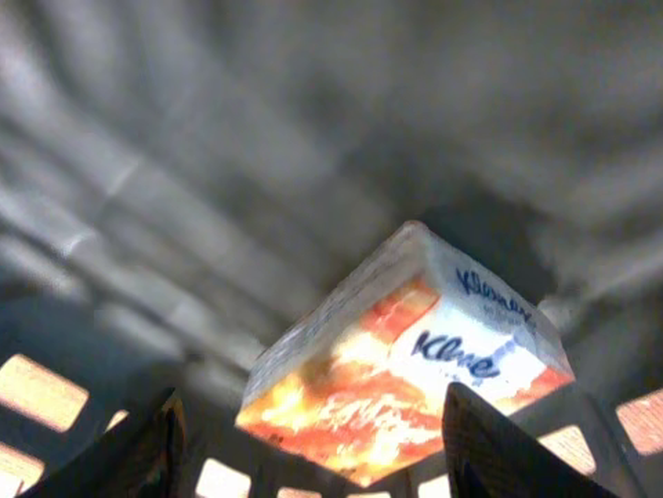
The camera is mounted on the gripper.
Depth estimate for pixel 543,72, please.
=> Roughly 0.091 metres.
please estimate depth for pixel 641,323
=> Roughly 0.120 metres.
In terms of distance from the camera, by what margin does pixel 147,194 exceed pixel 369,49?
=> Roughly 0.025 metres.
Depth-wise, which is further back, pixel 497,227 or pixel 264,314?
=> Pixel 264,314.
Pixel 130,256 is less than 0.07 metres from camera, true?
=> No.
How far are pixel 641,323 and pixel 543,72 from each other?
=> Roughly 0.073 metres.
what's the real distance pixel 264,314 to pixel 130,256
=> Roughly 0.043 metres.
